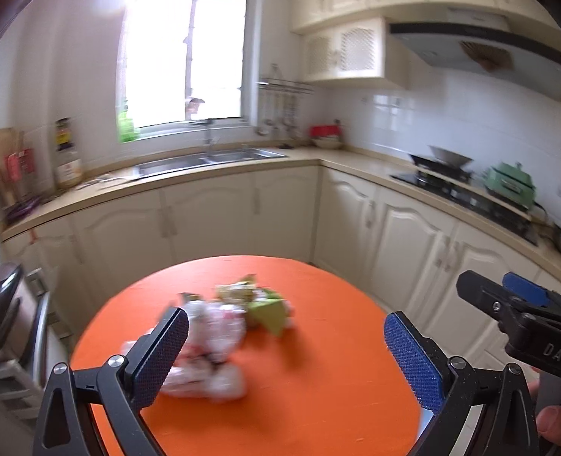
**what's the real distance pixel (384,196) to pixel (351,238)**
36.9 cm

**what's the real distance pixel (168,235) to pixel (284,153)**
90.6 cm

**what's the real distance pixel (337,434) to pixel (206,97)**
180.3 cm

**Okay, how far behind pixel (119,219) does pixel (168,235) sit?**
17.9 cm

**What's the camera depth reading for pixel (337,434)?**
17.5 cm

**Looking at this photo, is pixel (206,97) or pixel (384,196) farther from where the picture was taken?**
pixel (206,97)

